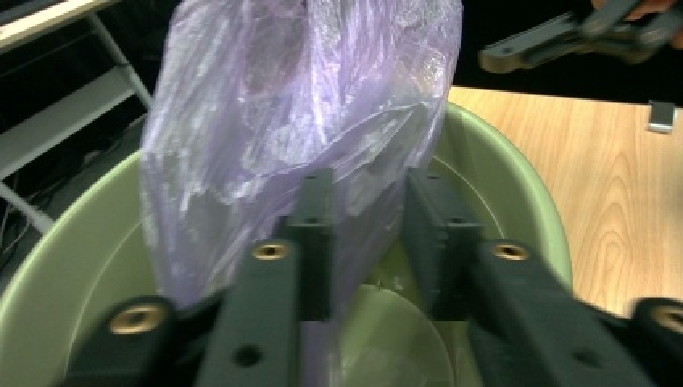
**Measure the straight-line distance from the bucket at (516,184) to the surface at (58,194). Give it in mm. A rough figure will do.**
2132

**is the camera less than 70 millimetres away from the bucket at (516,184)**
No.

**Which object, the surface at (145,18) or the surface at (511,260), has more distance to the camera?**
surface at (145,18)

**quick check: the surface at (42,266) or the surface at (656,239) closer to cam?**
surface at (42,266)

